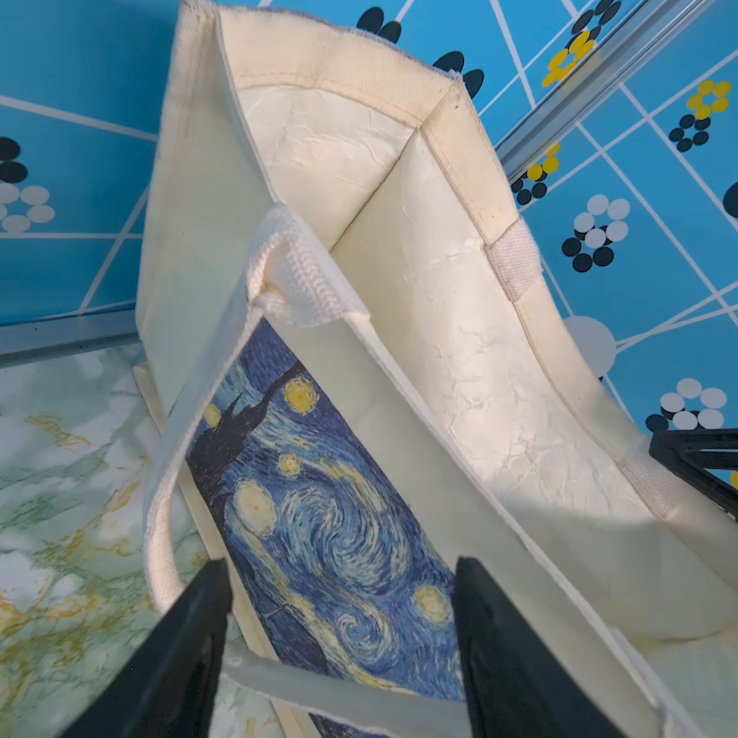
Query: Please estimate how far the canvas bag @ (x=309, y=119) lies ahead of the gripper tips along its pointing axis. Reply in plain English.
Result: Ignoring sideways offset, the canvas bag @ (x=309, y=119) is ahead of the fingertips along the gripper's pointing direction by 16.0 centimeters.
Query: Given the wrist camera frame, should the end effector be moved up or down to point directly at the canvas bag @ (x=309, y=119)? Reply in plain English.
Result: In the gripper's camera frame, the direction toward the canvas bag @ (x=309, y=119) is up.
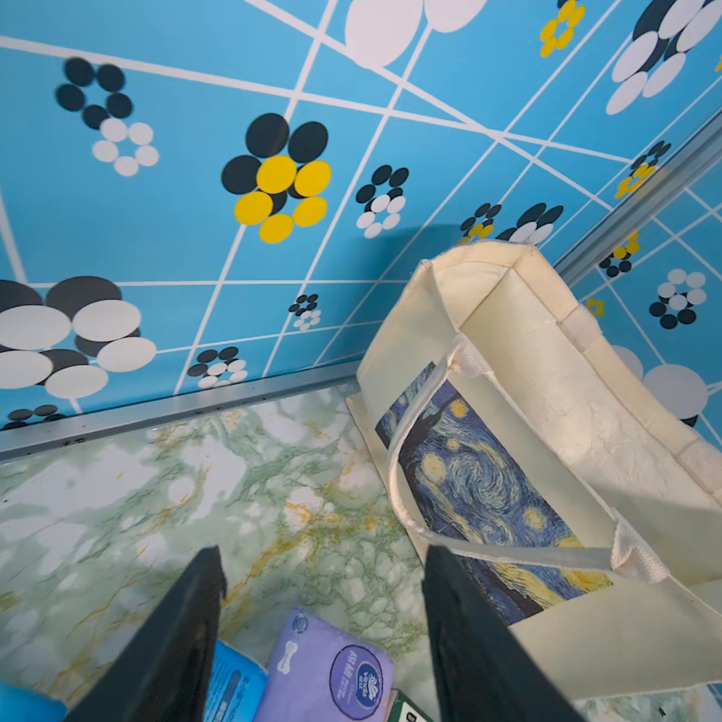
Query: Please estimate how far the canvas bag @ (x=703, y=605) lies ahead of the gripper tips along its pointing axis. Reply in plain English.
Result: Ignoring sideways offset, the canvas bag is ahead of the fingertips along the gripper's pointing direction by 10.5 centimeters.
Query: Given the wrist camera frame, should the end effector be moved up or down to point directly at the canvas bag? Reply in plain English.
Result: In the gripper's camera frame, the direction toward the canvas bag is down.
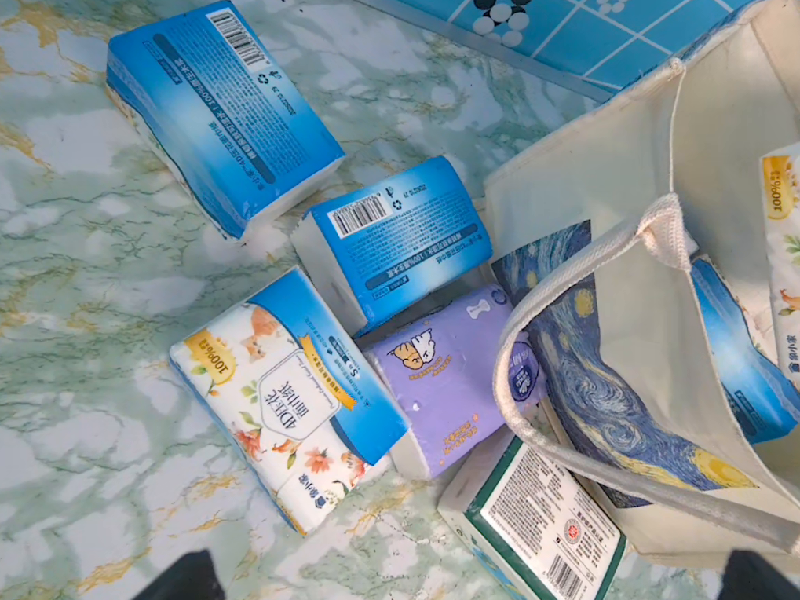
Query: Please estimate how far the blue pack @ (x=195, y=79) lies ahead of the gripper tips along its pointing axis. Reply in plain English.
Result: Ignoring sideways offset, the blue pack @ (x=195, y=79) is ahead of the fingertips along the gripper's pointing direction by 30.4 centimeters.
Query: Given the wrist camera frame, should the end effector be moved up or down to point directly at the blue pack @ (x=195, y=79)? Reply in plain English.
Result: In the gripper's camera frame, the direction toward the blue pack @ (x=195, y=79) is up.
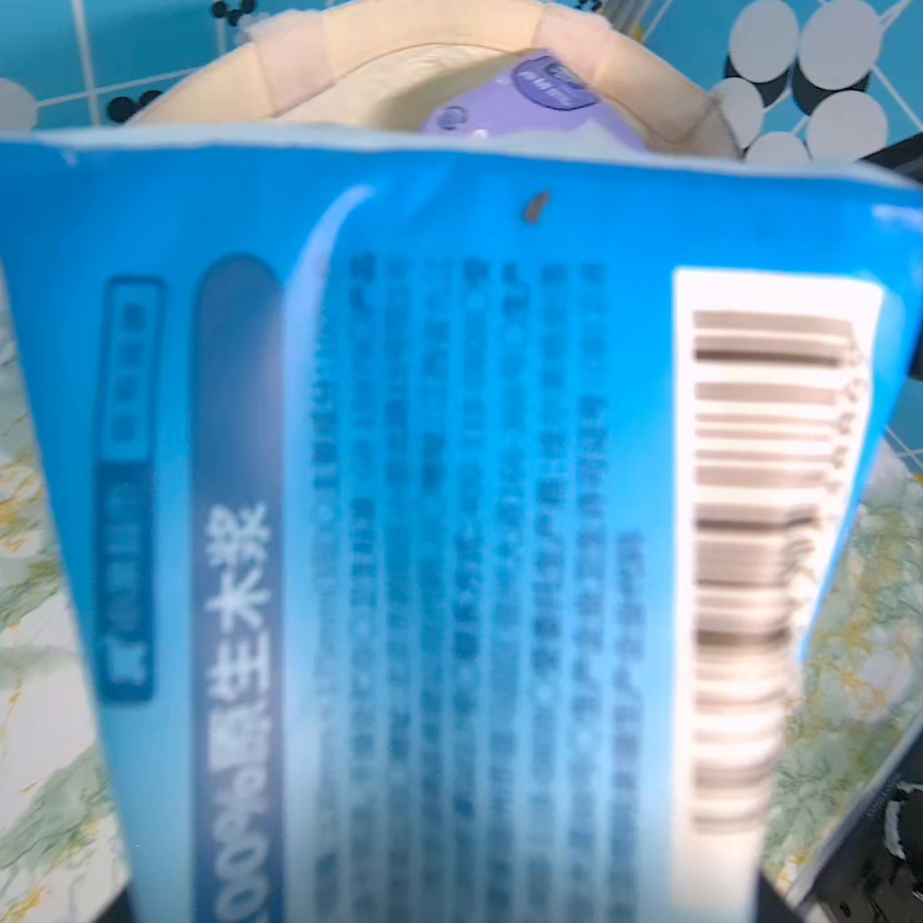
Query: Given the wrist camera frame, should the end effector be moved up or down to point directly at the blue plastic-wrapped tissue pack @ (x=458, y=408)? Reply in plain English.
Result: In the gripper's camera frame, the direction toward the blue plastic-wrapped tissue pack is up.
